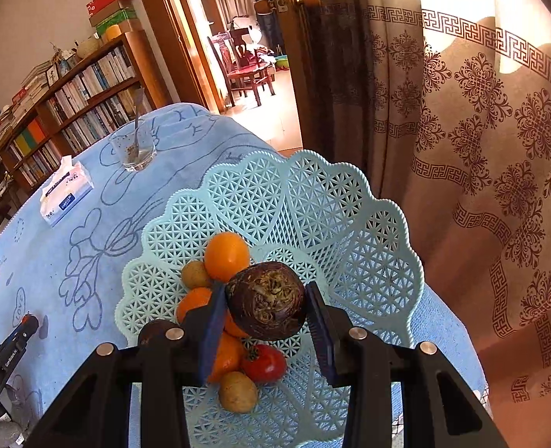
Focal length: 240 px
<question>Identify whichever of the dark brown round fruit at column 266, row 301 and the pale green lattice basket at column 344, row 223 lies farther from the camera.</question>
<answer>pale green lattice basket</answer>
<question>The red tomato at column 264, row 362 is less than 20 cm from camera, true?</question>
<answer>Yep.</answer>
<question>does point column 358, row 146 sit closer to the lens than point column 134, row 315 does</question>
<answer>Nope.</answer>
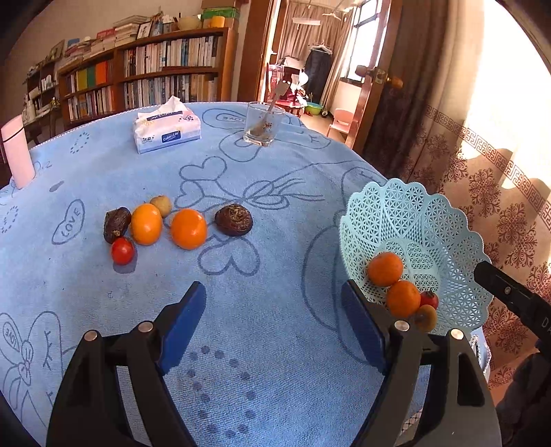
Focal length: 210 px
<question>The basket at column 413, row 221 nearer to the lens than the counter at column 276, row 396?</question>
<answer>Nope.</answer>
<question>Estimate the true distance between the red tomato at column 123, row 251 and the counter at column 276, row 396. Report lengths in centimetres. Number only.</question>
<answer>18.3</answer>
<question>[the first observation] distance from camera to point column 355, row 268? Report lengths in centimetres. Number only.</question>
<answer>15.5</answer>
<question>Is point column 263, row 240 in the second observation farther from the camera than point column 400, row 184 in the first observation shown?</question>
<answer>Nope.</answer>
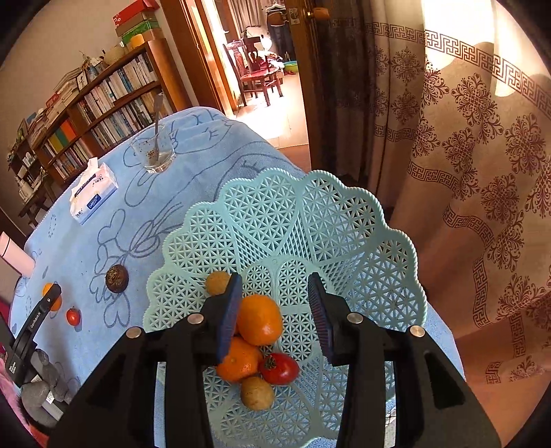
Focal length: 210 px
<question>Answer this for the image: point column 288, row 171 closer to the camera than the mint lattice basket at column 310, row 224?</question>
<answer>Nope.</answer>
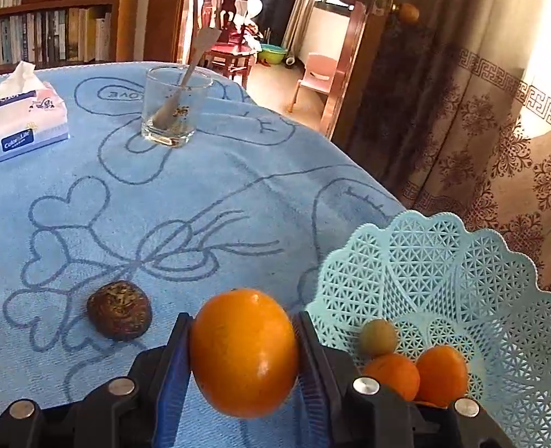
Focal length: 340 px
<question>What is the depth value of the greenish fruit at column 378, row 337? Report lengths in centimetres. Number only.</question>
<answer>20.0</answer>
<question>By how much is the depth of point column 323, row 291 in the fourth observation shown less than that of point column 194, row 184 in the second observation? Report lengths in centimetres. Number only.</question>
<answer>6.7</answer>
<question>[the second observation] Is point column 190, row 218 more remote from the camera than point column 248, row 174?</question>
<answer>Nope.</answer>
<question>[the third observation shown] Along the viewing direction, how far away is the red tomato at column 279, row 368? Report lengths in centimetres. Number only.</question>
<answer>12.3</answer>
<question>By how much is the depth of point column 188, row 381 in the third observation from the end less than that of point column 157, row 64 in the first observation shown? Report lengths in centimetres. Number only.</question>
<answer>88.9</answer>
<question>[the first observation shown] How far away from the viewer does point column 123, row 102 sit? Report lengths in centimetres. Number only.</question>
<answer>100.3</answer>
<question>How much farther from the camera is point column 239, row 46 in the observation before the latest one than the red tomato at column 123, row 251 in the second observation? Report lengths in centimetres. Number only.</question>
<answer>181.3</answer>
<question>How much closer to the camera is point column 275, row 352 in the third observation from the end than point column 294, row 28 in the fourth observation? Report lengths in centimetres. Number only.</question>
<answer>380.3</answer>
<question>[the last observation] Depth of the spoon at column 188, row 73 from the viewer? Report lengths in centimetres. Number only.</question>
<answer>35.6</answer>
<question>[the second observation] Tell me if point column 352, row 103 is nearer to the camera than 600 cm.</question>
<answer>Yep.</answer>
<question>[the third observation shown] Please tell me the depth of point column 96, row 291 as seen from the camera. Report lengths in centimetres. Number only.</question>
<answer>22.3</answer>
